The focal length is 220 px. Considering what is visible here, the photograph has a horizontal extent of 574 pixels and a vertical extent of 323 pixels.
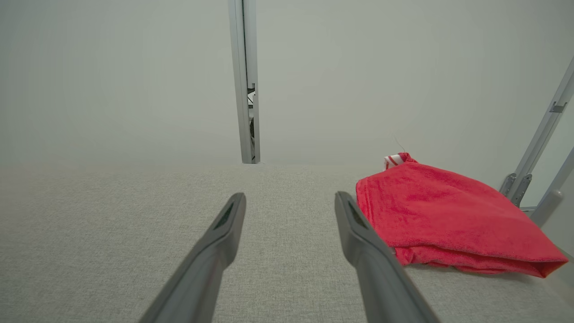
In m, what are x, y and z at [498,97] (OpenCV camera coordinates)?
(0.662, -0.205, 0.656)

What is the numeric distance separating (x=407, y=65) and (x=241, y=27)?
1.491 feet

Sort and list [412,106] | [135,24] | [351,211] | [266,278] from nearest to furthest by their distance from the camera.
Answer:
[351,211], [266,278], [135,24], [412,106]

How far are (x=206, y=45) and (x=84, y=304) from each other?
55.2 cm

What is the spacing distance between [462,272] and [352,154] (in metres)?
0.50

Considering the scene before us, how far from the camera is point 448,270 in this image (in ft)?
0.82

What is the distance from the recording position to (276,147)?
2.278ft

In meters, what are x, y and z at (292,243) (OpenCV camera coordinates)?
(0.007, 0.101, 0.274)

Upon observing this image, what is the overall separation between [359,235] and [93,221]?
381 millimetres

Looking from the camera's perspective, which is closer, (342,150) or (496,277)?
(496,277)

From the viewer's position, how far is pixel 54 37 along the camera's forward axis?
516 millimetres

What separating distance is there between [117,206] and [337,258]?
0.34 metres

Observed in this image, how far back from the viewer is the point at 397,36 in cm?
55.9

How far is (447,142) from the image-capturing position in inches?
28.51

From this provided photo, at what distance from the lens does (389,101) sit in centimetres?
64.3

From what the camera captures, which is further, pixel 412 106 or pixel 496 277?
pixel 412 106

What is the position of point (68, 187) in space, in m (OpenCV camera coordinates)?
(-0.393, 0.046, 0.380)

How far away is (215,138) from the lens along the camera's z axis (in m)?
0.67

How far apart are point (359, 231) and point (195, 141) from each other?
672 millimetres

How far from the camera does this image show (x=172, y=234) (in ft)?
0.93

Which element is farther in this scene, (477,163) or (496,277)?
(477,163)

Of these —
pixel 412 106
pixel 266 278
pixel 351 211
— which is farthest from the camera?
pixel 412 106

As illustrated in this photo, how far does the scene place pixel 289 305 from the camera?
209mm
